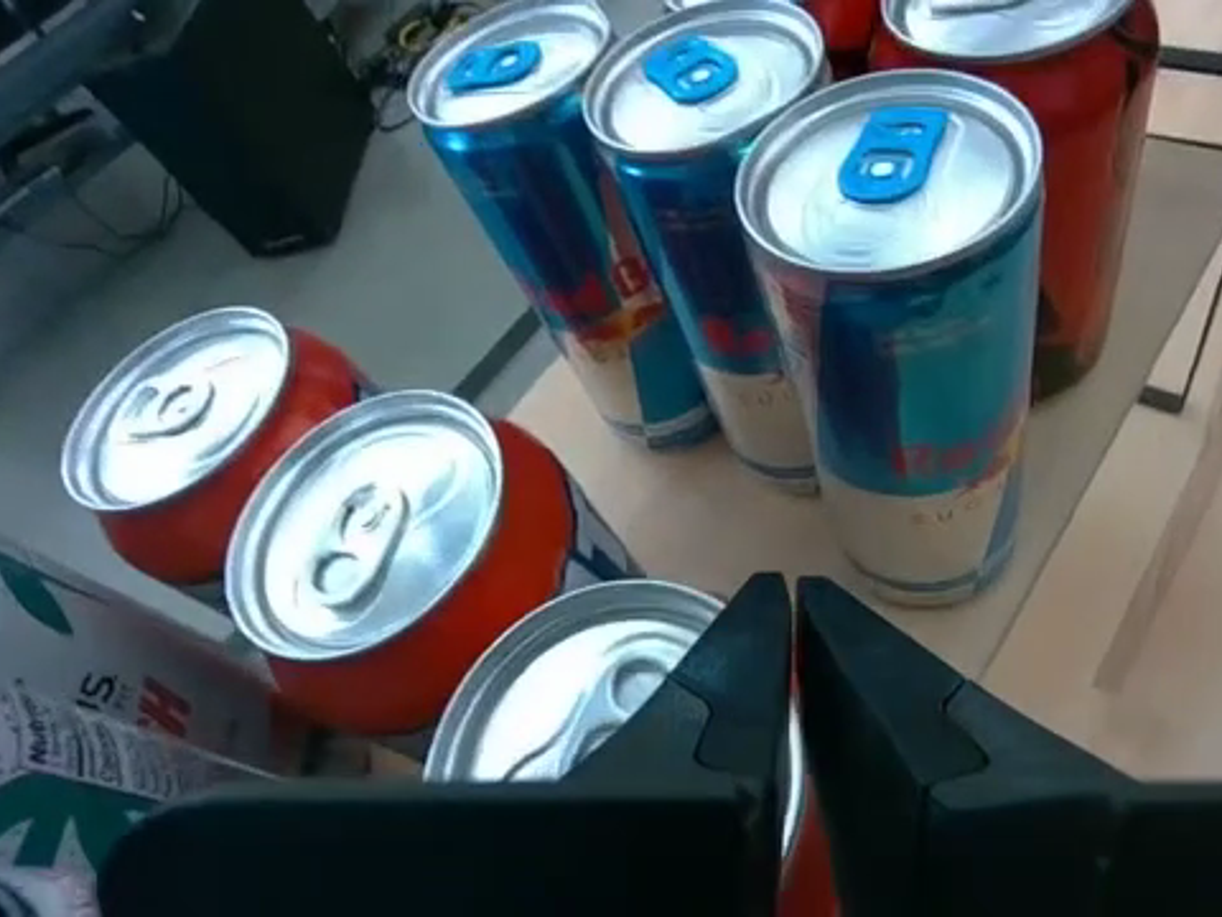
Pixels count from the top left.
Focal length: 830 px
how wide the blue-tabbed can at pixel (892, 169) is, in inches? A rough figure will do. 2
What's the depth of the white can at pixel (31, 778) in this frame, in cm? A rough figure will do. 12
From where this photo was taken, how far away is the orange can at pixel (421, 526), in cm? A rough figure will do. 14
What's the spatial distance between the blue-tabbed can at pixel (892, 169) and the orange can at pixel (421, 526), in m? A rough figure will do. 0.10
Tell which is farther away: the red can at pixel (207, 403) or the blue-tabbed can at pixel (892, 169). red can
